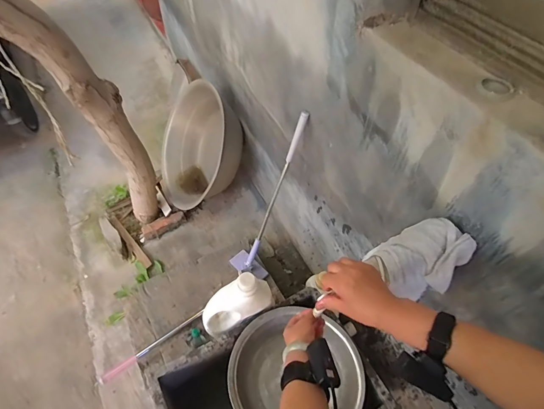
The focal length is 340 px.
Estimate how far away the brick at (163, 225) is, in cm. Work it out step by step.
Edge pixels: (141, 235), (185, 215)
Physical size ~ 26.2 cm
Apparent size = sqrt((185 - 141)**2 + (235 - 215)**2) = 48 px
Depth = focal length * physical size / apparent size = 340 * 26.2 / 48 = 185.6 cm
